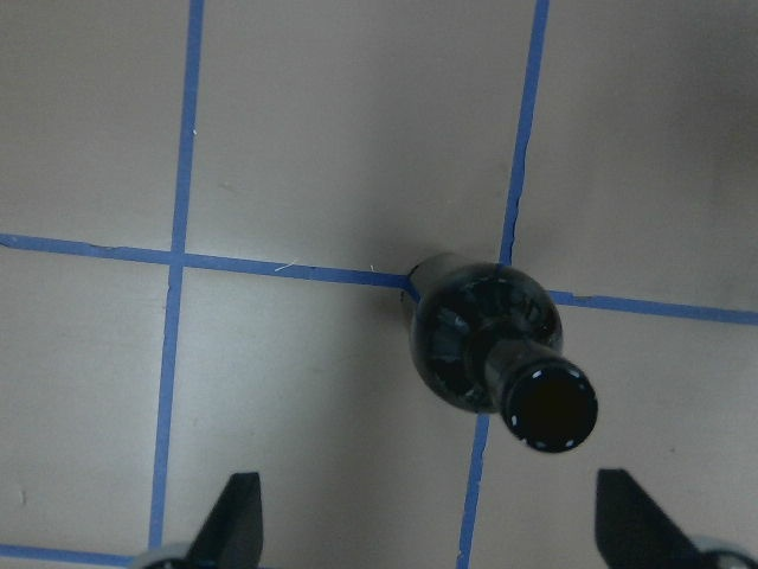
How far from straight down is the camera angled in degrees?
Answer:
approximately 6°
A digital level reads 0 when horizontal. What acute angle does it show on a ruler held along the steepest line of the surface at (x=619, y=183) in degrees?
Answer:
approximately 0°
